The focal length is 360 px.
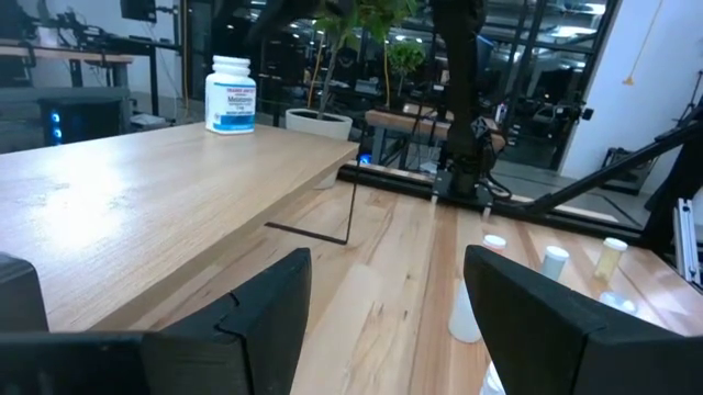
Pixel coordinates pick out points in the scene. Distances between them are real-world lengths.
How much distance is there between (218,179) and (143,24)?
386.4cm

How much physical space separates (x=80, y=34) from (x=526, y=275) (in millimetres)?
3814

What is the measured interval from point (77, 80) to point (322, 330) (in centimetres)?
363.7

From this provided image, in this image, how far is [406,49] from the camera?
2.788m

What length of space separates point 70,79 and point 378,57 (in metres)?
2.545

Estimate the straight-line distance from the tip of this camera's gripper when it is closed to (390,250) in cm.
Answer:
41.3

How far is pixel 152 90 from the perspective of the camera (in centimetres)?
343.7

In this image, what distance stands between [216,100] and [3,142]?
2.789 meters

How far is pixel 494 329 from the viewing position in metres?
0.087

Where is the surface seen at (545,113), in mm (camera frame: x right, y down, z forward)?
(1657, -774, 3077)

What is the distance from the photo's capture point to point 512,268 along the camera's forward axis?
8.7 cm

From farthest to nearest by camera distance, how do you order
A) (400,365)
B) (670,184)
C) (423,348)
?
(670,184)
(423,348)
(400,365)

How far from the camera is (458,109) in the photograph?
0.654 metres

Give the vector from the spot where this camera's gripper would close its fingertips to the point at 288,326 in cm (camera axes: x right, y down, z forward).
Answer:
(-2.5, 0.9, -2.8)

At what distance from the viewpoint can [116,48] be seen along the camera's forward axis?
3130 millimetres

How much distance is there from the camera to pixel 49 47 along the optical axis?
104.25 inches

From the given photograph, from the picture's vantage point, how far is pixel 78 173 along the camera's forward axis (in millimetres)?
236

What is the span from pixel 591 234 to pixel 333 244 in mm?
529

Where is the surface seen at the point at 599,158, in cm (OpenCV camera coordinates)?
(259.4, -46.6, 374.5)

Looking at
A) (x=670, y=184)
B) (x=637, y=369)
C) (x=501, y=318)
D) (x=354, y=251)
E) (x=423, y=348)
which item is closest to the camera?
(x=637, y=369)

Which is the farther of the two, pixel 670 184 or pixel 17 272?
pixel 670 184

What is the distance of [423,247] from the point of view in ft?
1.775

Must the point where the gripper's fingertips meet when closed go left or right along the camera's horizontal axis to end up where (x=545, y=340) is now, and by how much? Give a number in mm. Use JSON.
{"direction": "right", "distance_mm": 26}

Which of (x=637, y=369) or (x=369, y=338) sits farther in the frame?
(x=369, y=338)

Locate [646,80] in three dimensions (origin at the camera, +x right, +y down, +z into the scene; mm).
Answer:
(2874, -1202, 3470)

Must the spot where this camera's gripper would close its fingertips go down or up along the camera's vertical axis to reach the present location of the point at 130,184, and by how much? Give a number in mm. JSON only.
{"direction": "up", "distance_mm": 31}

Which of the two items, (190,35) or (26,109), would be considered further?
(190,35)
